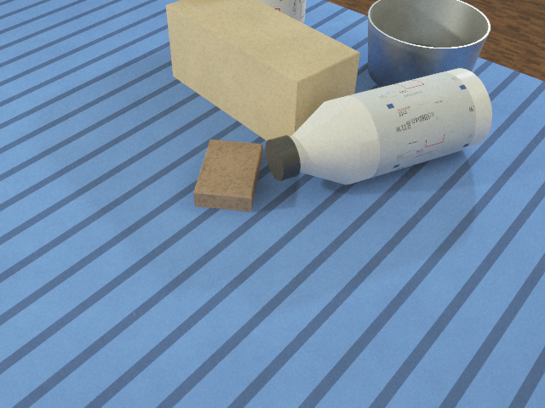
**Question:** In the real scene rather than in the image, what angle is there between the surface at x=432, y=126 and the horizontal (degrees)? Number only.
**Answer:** 60

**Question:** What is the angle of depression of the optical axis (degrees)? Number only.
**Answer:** 43

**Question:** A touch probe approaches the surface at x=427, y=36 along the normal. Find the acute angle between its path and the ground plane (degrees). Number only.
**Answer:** 8

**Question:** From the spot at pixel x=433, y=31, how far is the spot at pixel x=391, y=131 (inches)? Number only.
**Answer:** 8.7

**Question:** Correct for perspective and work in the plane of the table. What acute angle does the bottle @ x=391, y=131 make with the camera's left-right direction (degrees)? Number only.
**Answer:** 25

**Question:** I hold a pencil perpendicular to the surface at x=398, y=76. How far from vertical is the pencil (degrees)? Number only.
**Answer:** 82

